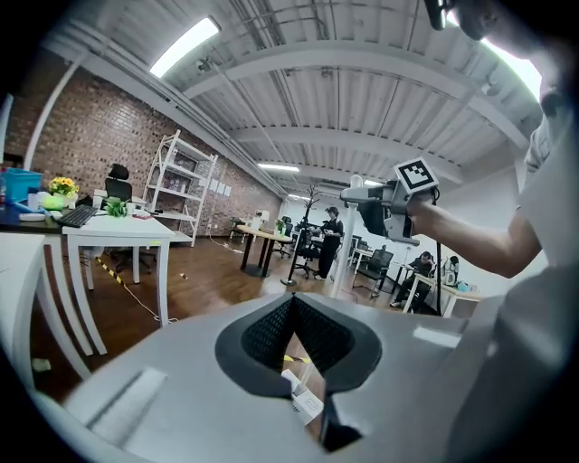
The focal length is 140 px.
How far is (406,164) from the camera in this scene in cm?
20.0

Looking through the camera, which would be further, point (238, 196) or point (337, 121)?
point (238, 196)

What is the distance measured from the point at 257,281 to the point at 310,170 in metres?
3.648

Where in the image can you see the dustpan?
[304,400]

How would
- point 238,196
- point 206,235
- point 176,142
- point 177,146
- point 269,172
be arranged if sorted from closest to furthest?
point 176,142, point 177,146, point 206,235, point 238,196, point 269,172

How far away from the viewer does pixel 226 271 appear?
204.8 cm

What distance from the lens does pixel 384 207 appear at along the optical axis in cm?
25.2

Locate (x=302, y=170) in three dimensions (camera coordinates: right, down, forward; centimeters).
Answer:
(36.5, -187.3, 429.2)

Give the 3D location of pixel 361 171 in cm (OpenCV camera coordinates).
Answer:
(203.6, -163.7, 358.2)

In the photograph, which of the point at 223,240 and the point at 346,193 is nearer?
the point at 346,193

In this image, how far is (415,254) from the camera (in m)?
3.053

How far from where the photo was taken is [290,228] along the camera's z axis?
175.33 inches

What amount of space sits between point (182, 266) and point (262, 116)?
10.300 ft

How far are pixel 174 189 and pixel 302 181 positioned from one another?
4.305 metres

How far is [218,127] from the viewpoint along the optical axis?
234.0 cm

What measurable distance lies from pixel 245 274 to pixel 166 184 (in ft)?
7.055

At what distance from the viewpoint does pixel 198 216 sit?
99.66 inches

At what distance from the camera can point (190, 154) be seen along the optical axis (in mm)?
2207
